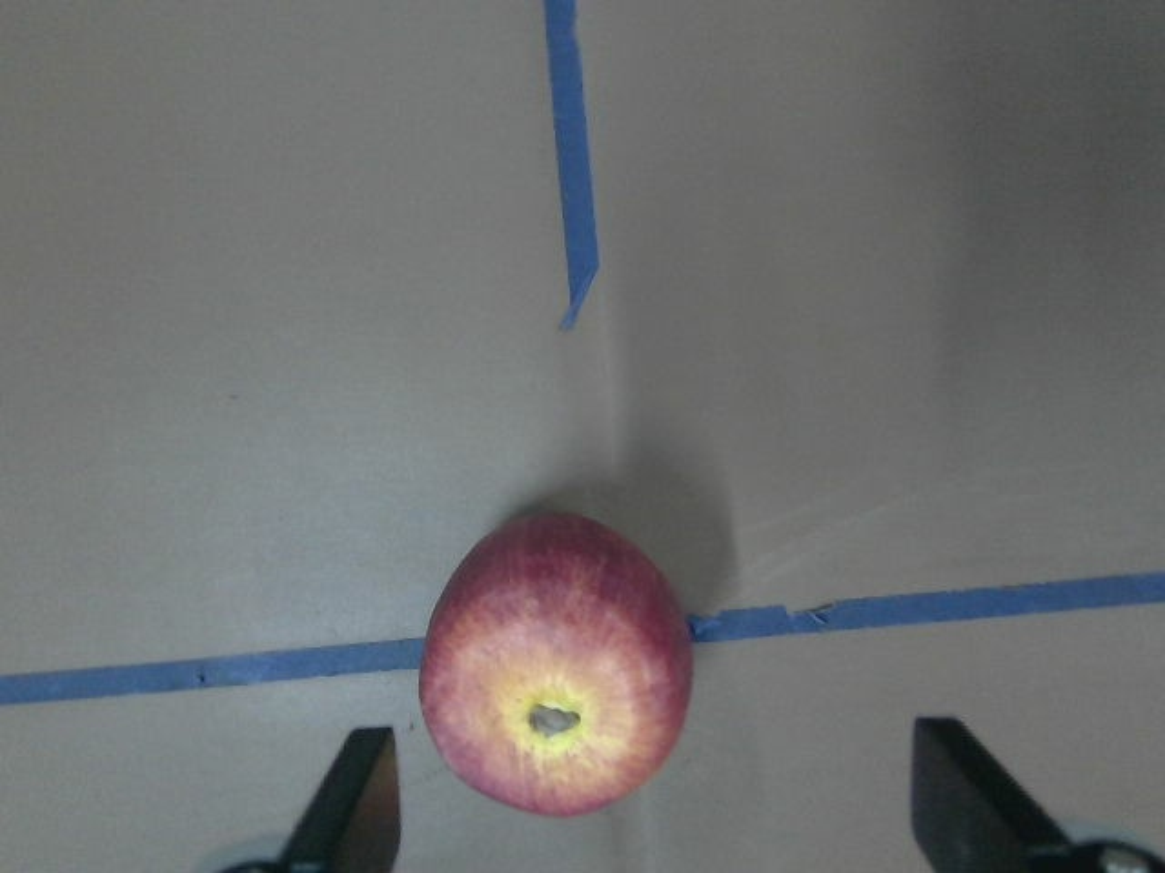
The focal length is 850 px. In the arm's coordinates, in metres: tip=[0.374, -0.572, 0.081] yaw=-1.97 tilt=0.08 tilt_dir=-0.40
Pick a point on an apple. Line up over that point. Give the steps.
Apple: at (556, 664)
Where the gripper would land: (636, 672)
Offset right in the image ≈ -0.019 m
Offset up in the image ≈ 0.003 m
Image right, in the arm's axes = (cos(yaw), sin(yaw)) = (cos(-1.97), sin(-1.97)) = (-0.389, -0.921)
Image up, in the arm's axes = (-sin(yaw), cos(yaw)) = (0.921, -0.389)
Move = offset right · image right + offset up · image up = -0.019 · (-0.389, -0.921) + 0.003 · (0.921, -0.389) = (0.010, 0.016) m
New position = tip + move = (0.374, -0.572) + (0.010, 0.016) = (0.384, -0.556) m
Distance to move = √(0.010² + 0.016²) = 0.019 m
Lined up before the move (within 0.02 m)? 0.019 < 0.02, so yes
